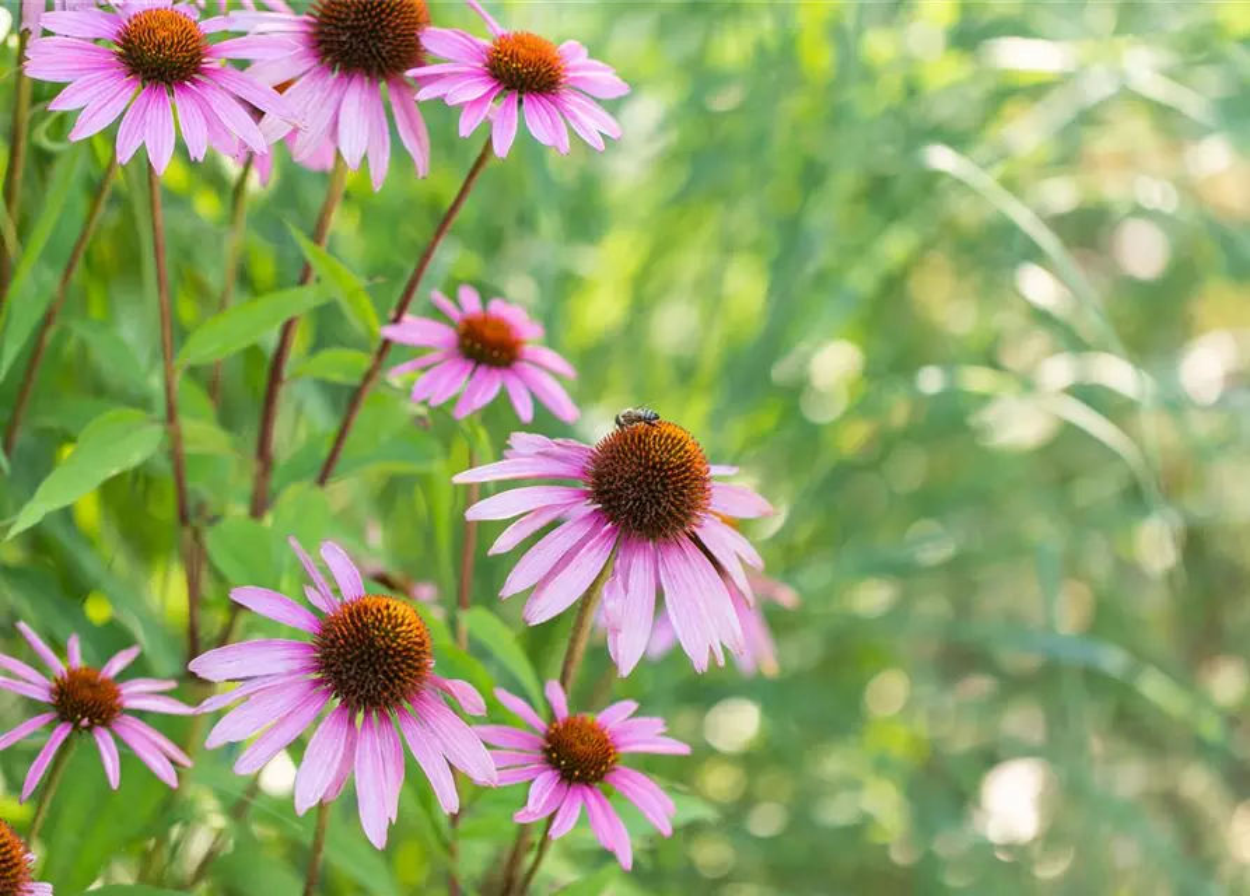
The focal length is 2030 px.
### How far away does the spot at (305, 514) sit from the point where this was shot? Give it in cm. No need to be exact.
It's 61 centimeters away.

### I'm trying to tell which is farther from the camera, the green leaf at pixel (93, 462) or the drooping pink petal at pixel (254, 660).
It's the green leaf.

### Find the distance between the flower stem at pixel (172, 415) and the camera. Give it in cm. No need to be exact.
61 centimeters from the camera.

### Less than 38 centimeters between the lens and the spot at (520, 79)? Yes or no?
no

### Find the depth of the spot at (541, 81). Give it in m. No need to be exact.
I'd say 0.57 meters.

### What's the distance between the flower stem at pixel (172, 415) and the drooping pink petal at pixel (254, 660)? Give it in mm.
It's about 134 millimeters.

